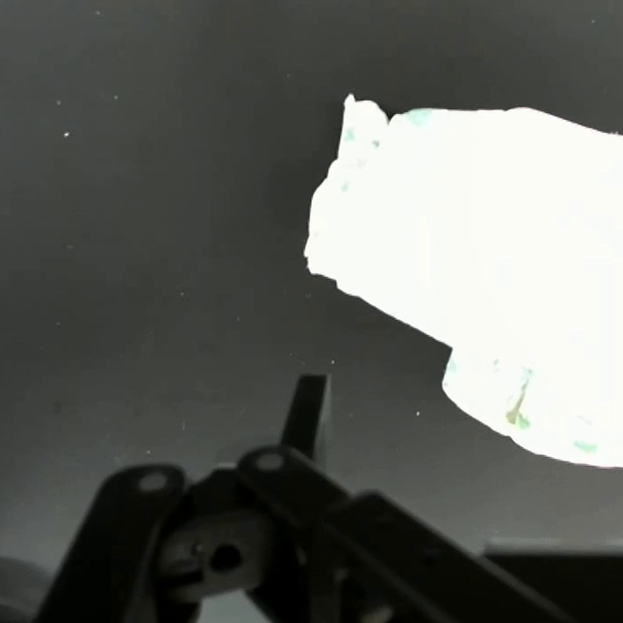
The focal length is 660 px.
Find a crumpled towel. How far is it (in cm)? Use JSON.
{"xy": [544, 241], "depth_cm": 29.8}
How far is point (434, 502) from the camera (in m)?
0.395
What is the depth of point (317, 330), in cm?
33.2
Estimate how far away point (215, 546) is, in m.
0.112
